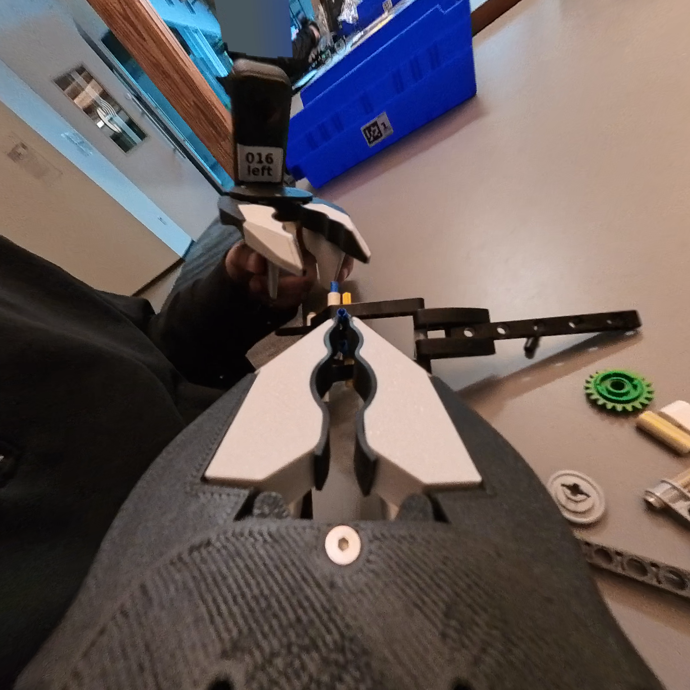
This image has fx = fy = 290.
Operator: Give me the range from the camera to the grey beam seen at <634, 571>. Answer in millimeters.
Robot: 96
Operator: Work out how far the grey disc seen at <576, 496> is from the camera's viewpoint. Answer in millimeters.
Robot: 112
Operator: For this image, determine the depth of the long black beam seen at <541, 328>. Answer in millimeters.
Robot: 145
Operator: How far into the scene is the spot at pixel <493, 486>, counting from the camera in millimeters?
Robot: 63
